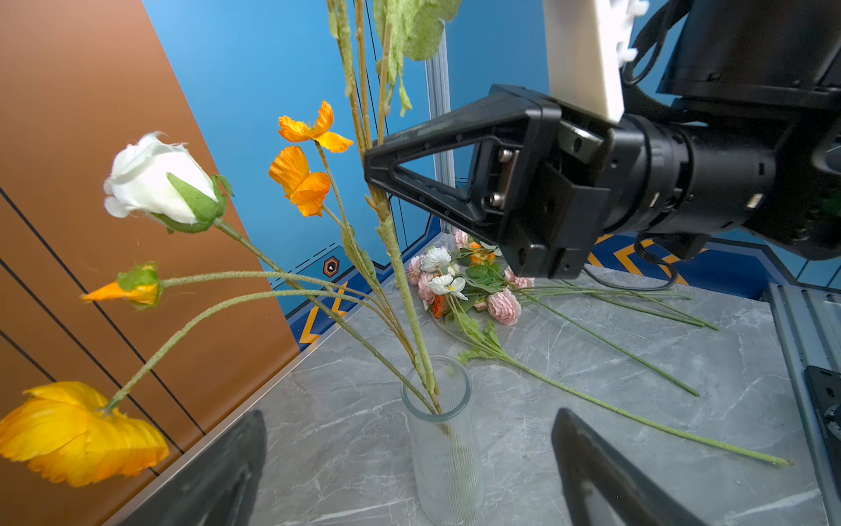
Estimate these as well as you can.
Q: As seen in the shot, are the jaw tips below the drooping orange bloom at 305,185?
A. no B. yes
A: B
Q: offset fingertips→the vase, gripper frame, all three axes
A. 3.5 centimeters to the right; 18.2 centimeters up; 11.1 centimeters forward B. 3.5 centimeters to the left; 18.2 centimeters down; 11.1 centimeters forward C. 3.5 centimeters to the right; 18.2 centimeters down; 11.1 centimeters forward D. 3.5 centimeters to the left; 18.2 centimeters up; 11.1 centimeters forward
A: C
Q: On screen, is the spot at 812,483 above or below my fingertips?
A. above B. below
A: B
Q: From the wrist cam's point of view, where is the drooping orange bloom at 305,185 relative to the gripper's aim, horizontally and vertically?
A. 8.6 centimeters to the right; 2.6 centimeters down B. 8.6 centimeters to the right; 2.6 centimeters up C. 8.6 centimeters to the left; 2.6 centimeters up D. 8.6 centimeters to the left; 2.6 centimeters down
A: C
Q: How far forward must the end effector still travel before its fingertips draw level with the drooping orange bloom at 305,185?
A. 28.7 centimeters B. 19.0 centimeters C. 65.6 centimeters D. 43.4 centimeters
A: B
